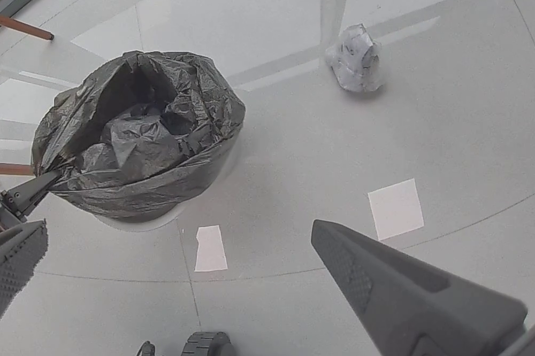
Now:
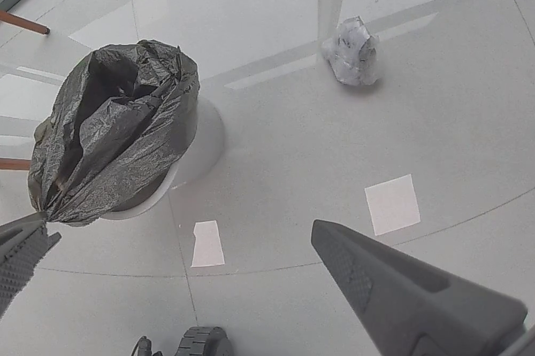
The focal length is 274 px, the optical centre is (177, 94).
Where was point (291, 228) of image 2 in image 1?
[295, 234]
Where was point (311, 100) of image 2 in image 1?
[314, 105]
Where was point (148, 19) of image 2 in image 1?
[151, 24]
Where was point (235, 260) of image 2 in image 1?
[238, 265]
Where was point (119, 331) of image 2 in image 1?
[122, 335]
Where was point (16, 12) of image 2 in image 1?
[20, 17]
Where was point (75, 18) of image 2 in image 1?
[79, 24]
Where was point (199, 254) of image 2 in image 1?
[202, 259]
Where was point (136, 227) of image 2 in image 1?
[138, 232]
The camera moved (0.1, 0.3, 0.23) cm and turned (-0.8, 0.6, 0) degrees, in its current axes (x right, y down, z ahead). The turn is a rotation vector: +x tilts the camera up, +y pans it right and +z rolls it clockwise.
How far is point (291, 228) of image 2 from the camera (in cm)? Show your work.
Match in image 1: (295, 234)
Lens distortion: too large to triangulate
Depth by eye ~ 43.5 cm
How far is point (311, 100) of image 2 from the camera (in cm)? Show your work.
Match in image 1: (314, 105)
Lens distortion: too large to triangulate
Depth by eye ~ 45.5 cm
